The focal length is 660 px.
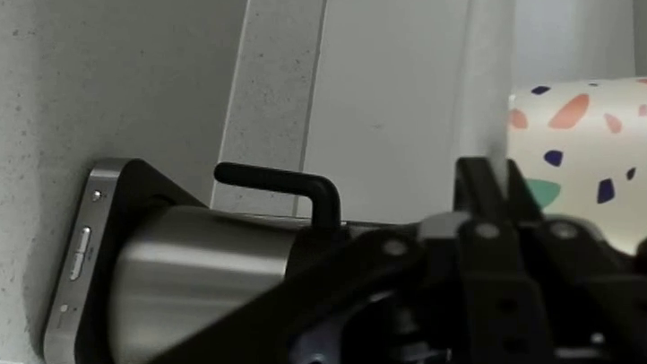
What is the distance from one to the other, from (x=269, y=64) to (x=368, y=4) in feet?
0.499

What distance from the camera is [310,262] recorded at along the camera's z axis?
0.512m

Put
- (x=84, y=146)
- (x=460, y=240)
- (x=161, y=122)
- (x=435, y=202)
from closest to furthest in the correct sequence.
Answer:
(x=460, y=240), (x=84, y=146), (x=161, y=122), (x=435, y=202)

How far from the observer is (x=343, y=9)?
0.851 meters

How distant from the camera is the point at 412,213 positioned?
76.6 cm

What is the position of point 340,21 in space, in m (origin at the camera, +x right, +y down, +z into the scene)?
(0.023, -0.210, 0.847)

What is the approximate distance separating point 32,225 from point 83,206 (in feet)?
0.152

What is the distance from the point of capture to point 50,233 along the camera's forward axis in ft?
1.697

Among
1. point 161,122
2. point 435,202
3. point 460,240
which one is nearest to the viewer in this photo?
point 460,240

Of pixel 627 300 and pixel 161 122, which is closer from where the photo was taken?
pixel 627 300

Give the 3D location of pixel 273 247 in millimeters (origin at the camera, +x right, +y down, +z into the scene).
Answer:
(-39, 52, 532)

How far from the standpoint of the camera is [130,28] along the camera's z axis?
598 millimetres

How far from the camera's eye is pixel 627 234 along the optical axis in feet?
0.609

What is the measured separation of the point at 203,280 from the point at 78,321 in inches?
3.66

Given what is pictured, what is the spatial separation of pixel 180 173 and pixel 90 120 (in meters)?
0.177

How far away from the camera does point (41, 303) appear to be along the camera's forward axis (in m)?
0.516

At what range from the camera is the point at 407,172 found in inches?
30.67

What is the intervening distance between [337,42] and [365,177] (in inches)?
7.29

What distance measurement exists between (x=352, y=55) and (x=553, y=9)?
0.259m

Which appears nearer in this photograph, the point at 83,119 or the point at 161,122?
the point at 83,119

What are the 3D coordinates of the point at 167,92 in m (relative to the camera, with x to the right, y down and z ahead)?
(-0.159, -0.092, 0.676)

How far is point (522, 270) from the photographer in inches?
4.33
